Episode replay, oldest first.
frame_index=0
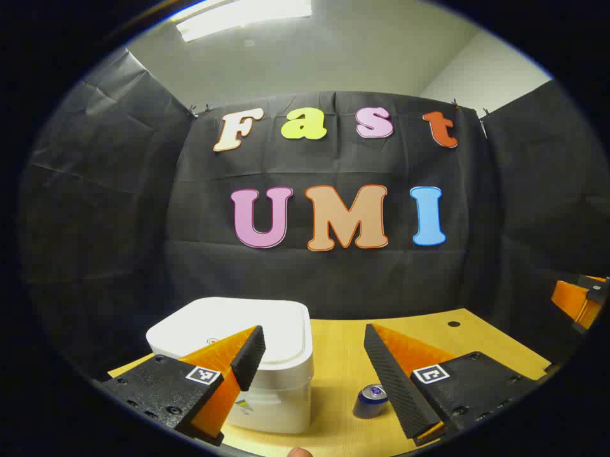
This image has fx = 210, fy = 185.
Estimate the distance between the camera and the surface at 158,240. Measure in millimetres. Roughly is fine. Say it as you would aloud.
eight hundred twenty-seven millimetres

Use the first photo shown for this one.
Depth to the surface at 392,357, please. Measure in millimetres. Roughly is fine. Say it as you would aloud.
eighty-two millimetres

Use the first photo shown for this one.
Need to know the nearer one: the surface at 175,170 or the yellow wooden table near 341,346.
the yellow wooden table near 341,346

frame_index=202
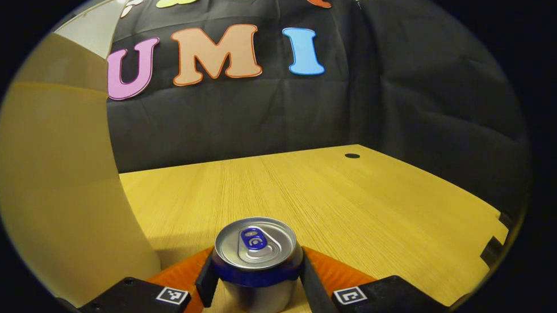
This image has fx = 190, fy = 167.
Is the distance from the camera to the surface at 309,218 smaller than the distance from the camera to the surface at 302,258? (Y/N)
N

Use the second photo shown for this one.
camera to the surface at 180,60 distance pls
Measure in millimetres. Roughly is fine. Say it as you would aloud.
five hundred twenty-four millimetres

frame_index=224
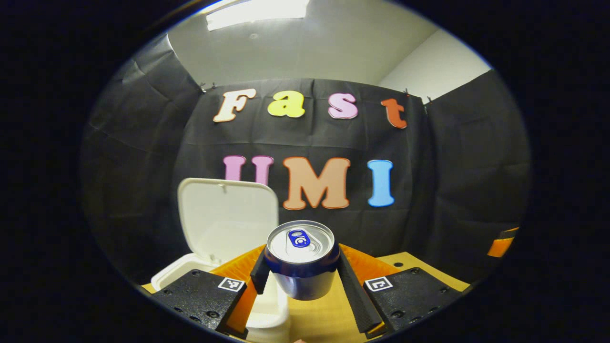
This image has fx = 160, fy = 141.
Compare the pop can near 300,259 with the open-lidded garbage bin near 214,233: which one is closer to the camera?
the pop can

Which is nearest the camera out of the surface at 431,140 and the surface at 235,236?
the surface at 235,236

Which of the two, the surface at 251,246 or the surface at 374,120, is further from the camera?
the surface at 374,120

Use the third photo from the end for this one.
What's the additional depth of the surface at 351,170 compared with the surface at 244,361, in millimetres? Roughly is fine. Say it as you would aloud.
seven hundred twenty millimetres

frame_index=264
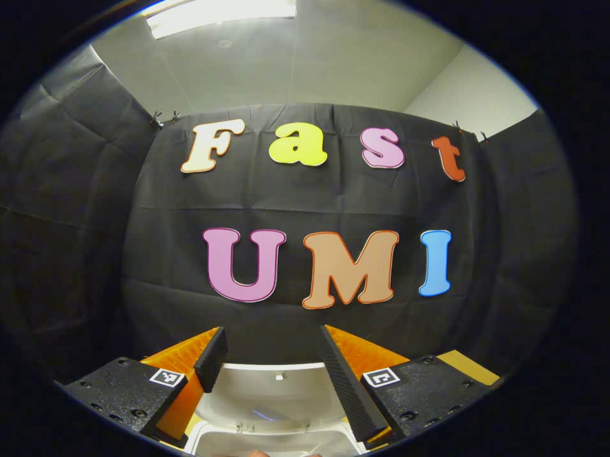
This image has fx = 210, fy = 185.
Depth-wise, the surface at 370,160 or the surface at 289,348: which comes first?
the surface at 289,348

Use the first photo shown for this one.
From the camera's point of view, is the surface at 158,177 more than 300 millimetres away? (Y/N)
Y

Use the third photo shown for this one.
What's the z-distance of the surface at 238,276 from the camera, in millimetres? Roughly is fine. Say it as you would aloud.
seventy-two millimetres

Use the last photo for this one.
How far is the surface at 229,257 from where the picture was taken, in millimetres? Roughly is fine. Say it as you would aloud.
six hundred forty-nine millimetres

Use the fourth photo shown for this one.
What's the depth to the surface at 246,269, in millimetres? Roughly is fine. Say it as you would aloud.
six hundred forty-six millimetres

